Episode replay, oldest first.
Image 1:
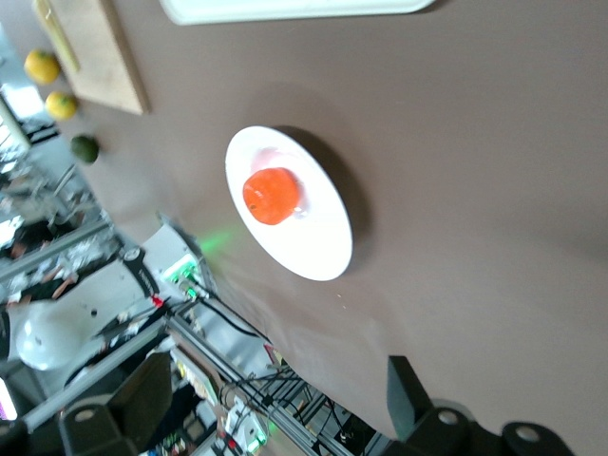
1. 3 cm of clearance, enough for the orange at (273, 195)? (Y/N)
N
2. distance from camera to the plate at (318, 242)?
Somewhere near 47.4 cm.
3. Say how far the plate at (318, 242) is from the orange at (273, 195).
It's about 9.0 cm.
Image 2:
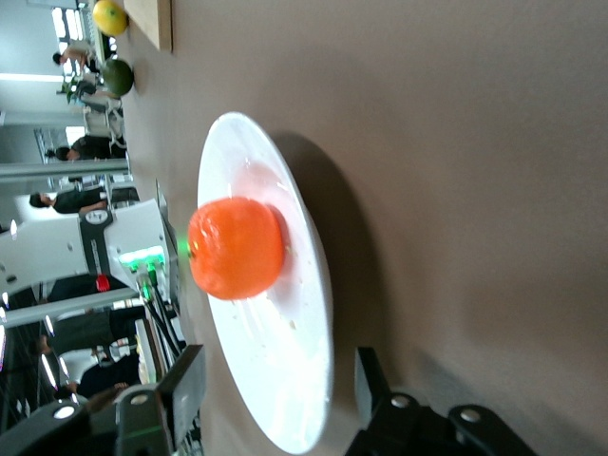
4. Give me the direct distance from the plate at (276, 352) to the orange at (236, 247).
Best guess: 9.2 cm.
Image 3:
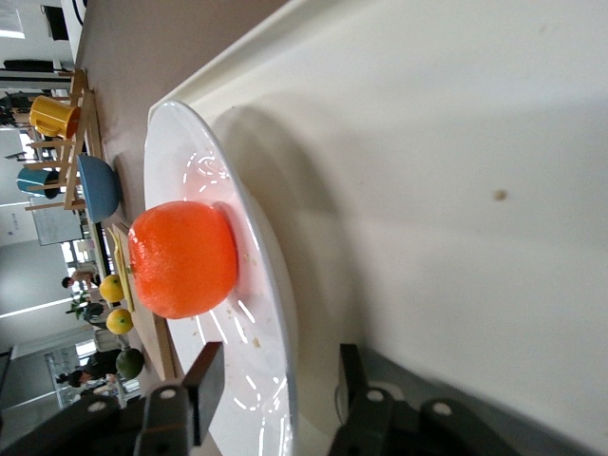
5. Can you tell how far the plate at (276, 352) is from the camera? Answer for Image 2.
I'd estimate 26.1 cm.
